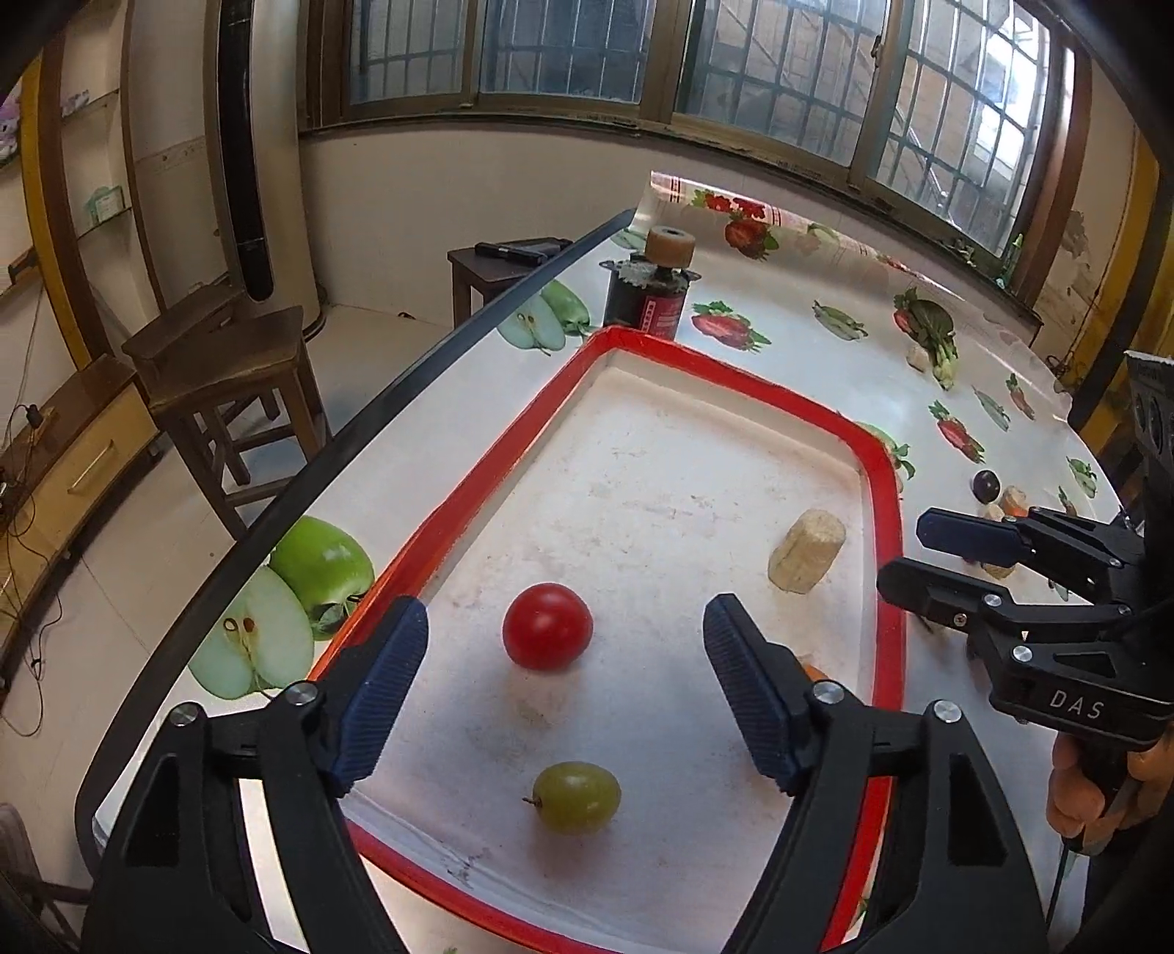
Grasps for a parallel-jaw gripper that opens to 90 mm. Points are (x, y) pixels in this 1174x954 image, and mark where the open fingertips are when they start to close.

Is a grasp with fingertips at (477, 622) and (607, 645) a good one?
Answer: Yes

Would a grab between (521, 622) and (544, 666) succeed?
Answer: No

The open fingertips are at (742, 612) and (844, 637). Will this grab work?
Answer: No

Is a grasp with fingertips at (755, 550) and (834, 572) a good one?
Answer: Yes

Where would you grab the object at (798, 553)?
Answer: [[763, 529], [832, 596]]

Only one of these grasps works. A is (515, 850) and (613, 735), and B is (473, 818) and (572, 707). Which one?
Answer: A

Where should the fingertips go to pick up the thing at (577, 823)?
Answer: [[561, 735], [583, 861]]

